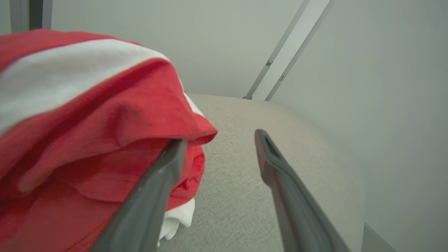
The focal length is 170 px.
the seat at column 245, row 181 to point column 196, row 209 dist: 9.6 cm.
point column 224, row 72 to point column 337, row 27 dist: 61.8 cm.
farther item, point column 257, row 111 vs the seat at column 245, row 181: Point column 257, row 111.
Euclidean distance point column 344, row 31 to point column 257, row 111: 69.7 cm.
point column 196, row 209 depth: 18.9 cm.
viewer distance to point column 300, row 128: 60.8 cm.
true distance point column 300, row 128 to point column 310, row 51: 58.2 cm.
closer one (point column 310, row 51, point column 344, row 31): Point column 344, row 31.
